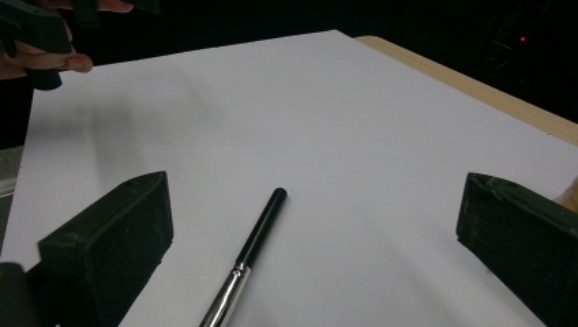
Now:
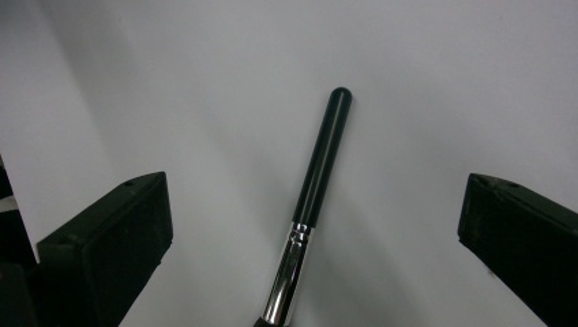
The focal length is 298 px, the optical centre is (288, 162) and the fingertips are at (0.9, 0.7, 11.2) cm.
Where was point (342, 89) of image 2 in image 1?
[281, 188]
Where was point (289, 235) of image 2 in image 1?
[231, 270]
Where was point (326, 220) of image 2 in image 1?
[261, 269]
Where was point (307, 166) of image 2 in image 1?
[251, 230]
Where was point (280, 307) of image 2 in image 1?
[214, 326]
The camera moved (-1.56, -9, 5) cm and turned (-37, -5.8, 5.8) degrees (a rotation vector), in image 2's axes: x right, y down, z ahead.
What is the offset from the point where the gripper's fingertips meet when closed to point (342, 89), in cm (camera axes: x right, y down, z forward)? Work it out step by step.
In image 1: (281, 188)
Lens distortion: small
Corrected for the turn = (281, 188) rotated by (37, 5.8, -5.8) degrees = (306, -25)
Shift in y = -25 − 89 = -114 px
Pixels from centre = -25 − 162 = -187 px
Depth = (focal length × move down − pixels from centre × move ahead) ÷ shift = (298 × (-9) − (-187) × 5) ÷ (-114) = (-2682 − (-935)) ÷ (-114) = -1747 ÷ (-114) = 15.3 cm
Right of the camera = (x − centre x) × depth ÷ focal length = (342 − 288) × 15.3 ÷ 298 = 2.8 cm
Down from the camera = (y − centre y) × depth ÷ focal length = (89 − 162) × 15.3 ÷ 298 = -3.7 cm
From the fingertips = (right, down, depth) − fingertips = (2.8, -3.7, 15.3) − (0.9, 0.7, 11.2) = (1.9, -4.4, 4.1) cm
Between the fingers? no
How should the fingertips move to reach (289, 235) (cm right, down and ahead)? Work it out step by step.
In image 1: (231, 270)
Lens distortion: small
Corrected for the turn = (231, 270) rotated by (37, 5.8, -5.8) degrees = (265, 74)
Shift in y = 74 − 235 = -161 px
Pixels from centre = 74 − 162 = -88 px
Depth = (focal length × move down − pixels from centre × move ahead) ÷ shift = (298 × (-9) − (-88) × 5) ÷ (-161) = (-2682 − (-440)) ÷ (-161) = -2242 ÷ (-161) = 13.9 cm
Right of the camera = (x − centre x) × depth ÷ focal length = (289 − 288) × 13.9 ÷ 298 = 0.0 cm
Down from the camera = (y − centre y) × depth ÷ focal length = (235 − 162) × 13.9 ÷ 298 = 3.4 cm
From the fingertips = (right, down, depth) − fingertips = (0.0, 3.4, 13.9) − (0.9, 0.7, 11.2) = (-0.9, 2.7, 2.7) cm
Between the fingers? no
